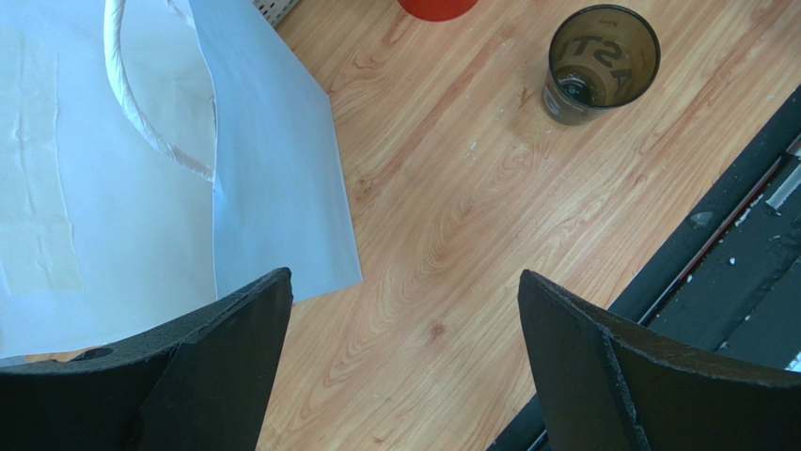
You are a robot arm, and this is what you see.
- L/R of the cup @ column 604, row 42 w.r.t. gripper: right
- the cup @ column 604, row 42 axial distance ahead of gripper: 11 in
